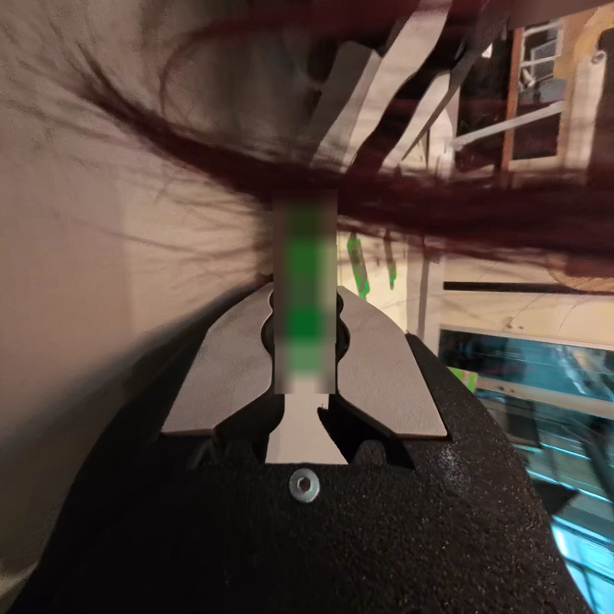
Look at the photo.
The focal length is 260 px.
From the camera's point of view, is point (159, 127) or point (522, 386) farther away?
Answer: point (522, 386)
Please tell me the depth of point (79, 154) as seen from the camera. Use cm.
Answer: 7.2 centimeters
Is the gap between the camera and point (163, 387) smaller than 20 centimeters?
Answer: yep
Is distance camera to point (48, 493) smaller than 3.6 centimeters?
Answer: nope
